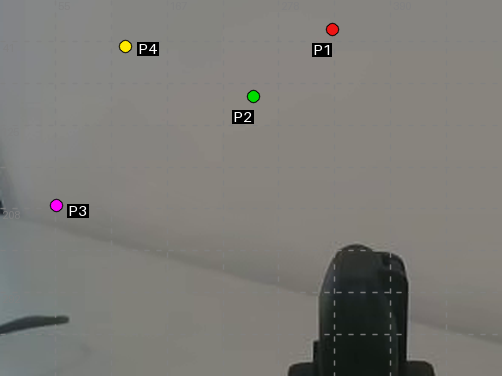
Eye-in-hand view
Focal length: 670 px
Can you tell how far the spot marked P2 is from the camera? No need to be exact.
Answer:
around 49cm
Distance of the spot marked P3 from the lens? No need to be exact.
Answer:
around 70cm
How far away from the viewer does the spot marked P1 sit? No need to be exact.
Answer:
around 43cm
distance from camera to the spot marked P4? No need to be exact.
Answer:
around 56cm
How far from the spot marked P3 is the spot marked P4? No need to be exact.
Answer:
around 21cm
